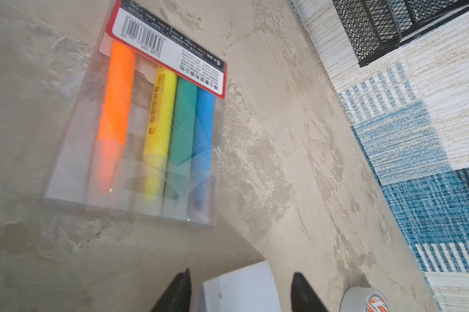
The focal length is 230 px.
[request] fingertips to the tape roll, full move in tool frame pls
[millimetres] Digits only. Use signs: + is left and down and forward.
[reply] -135, 155, 92
